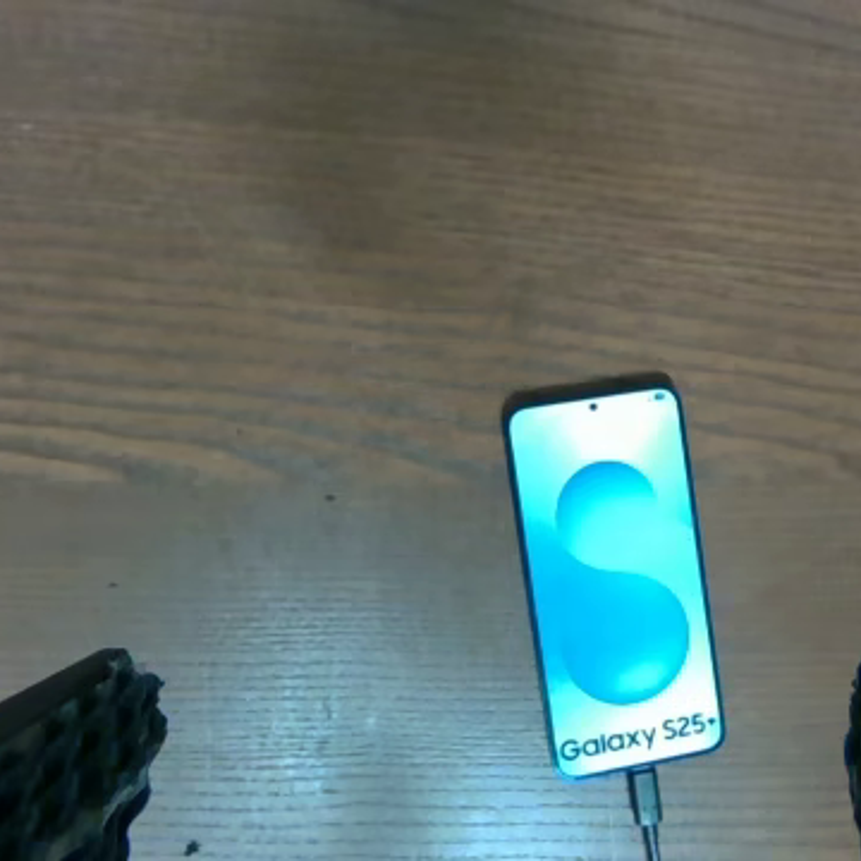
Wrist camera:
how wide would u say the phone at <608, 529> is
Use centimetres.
7.4cm
